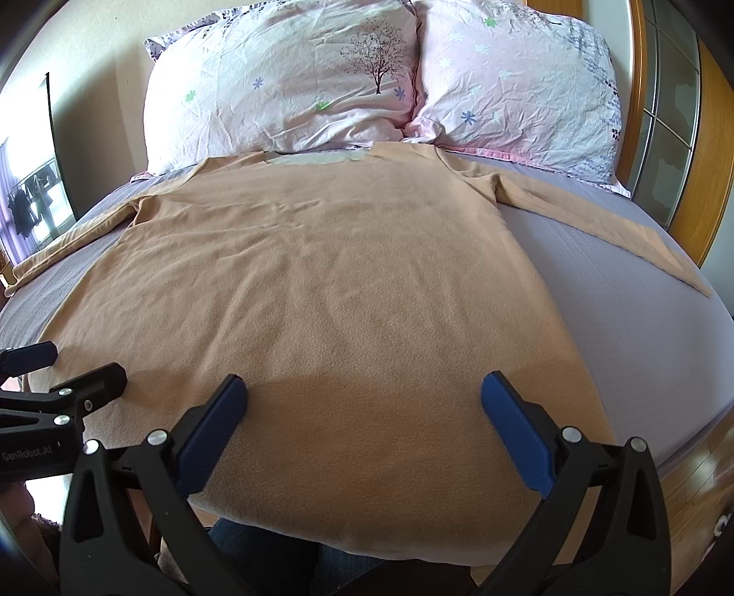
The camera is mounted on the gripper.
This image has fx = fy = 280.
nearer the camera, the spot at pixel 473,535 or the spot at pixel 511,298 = The spot at pixel 473,535
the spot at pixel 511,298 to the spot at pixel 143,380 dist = 0.207 m
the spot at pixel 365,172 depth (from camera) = 0.286 m
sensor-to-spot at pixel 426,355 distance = 0.124 m
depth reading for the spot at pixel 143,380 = 0.110 m
